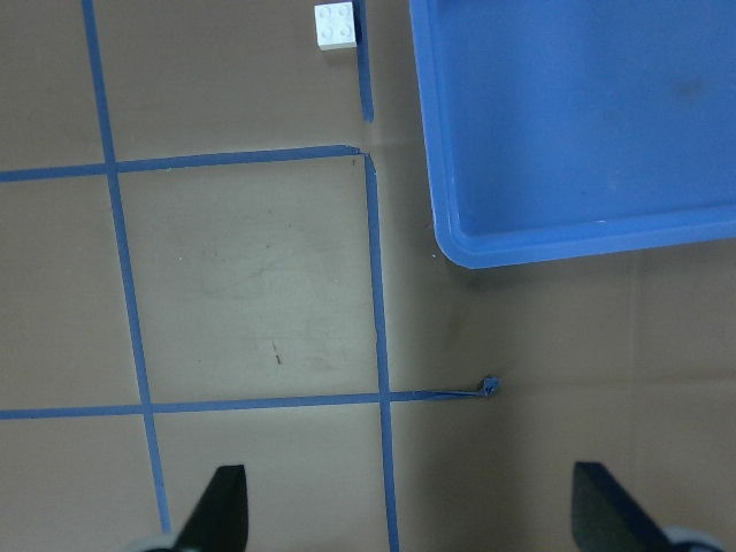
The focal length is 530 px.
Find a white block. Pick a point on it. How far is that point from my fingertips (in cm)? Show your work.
Where the fingertips would meet: at (412, 469), depth ≈ 16.0 cm
White block: at (334, 17), depth ≈ 44.5 cm
Forward = object depth - fingertip depth = 44.5 - 16.0 = 28.5 cm
Right of the fingertips ≈ -4.4 cm
Down from the fingertips ≈ -27.4 cm
Straight-line distance = √(forward² + right² + down²) = √(28.5² + (-4.4)² + (-27.4)²) = 39.8 cm
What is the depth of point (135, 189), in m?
0.495
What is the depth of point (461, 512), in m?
0.544
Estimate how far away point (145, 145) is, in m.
0.487
